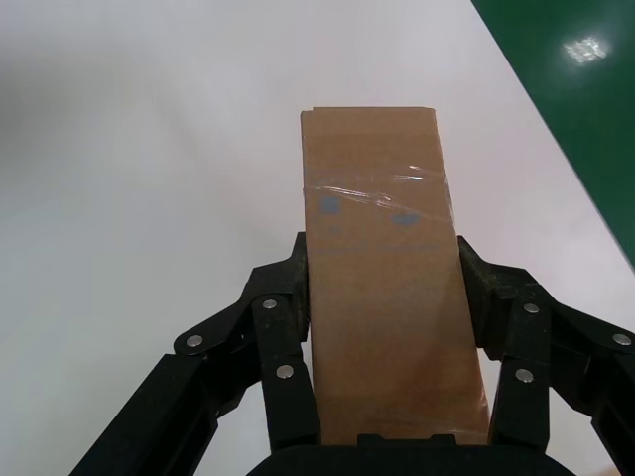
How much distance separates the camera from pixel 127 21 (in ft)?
1.661

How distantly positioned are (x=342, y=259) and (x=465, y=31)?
0.428m

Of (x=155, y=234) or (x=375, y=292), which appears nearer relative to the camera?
(x=375, y=292)

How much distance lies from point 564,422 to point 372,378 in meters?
0.280

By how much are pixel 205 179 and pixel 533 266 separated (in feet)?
1.032

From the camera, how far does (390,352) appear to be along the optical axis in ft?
0.423

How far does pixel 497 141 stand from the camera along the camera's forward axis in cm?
41.4

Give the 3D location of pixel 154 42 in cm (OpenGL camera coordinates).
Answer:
(-17.8, 21.5, -49.2)

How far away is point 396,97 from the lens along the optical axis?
0.440 m

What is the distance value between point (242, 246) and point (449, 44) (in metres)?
0.309

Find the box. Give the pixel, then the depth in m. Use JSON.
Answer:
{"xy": [383, 288], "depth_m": 0.136}

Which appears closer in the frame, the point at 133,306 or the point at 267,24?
the point at 133,306

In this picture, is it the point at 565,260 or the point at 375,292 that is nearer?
the point at 375,292

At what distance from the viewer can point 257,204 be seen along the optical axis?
0.413 metres

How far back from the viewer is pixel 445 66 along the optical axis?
1.471ft

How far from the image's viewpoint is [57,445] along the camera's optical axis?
0.359 m

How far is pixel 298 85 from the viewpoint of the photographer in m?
0.456

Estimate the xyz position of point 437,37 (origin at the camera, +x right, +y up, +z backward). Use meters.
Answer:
(0.131, 0.219, -0.463)
